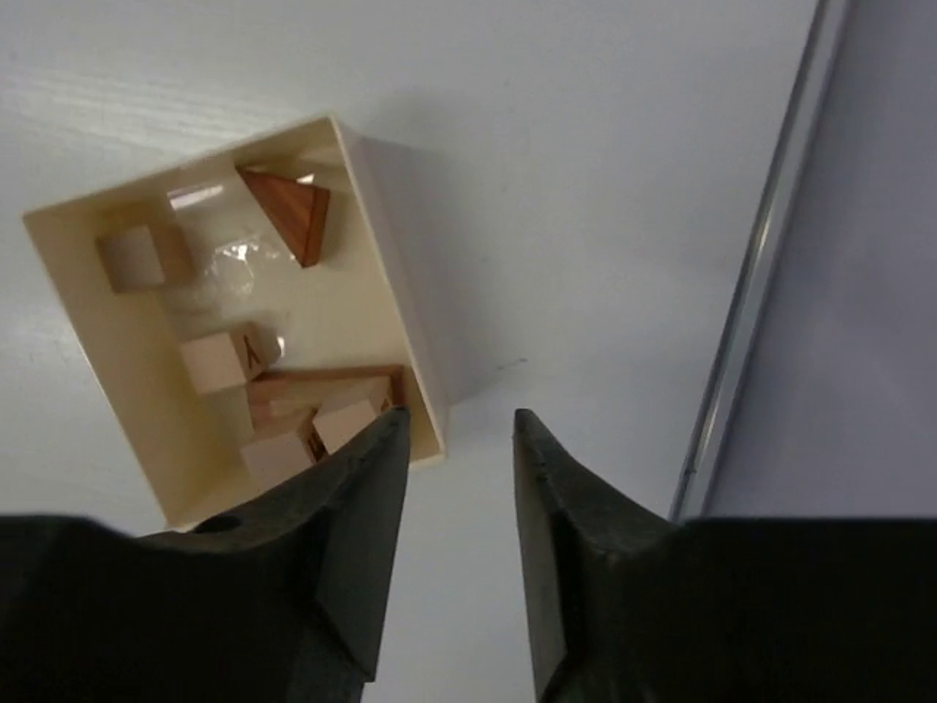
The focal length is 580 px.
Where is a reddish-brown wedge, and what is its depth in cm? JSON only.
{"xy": [289, 216], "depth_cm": 29.3}
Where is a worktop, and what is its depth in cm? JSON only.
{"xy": [586, 177], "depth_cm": 32.0}
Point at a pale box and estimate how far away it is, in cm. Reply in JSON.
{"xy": [384, 248], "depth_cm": 29.1}
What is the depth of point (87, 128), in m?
0.310
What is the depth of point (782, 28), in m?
0.302
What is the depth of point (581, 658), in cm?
6.5
